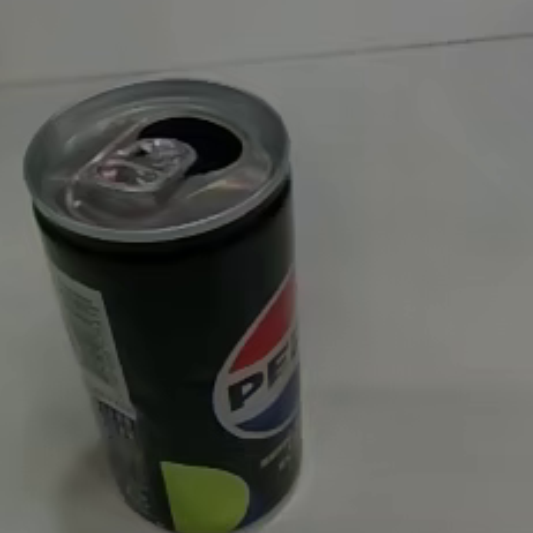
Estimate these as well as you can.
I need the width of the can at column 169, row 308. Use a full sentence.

A grasp on the can at column 169, row 308 requires a jaw opening of about 4.9 centimetres.

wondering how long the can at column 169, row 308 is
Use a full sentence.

End to end, the can at column 169, row 308 spans about 11.2 centimetres.

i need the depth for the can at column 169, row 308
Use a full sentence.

The z-distance from the camera to the can at column 169, row 308 is 17.4 centimetres.

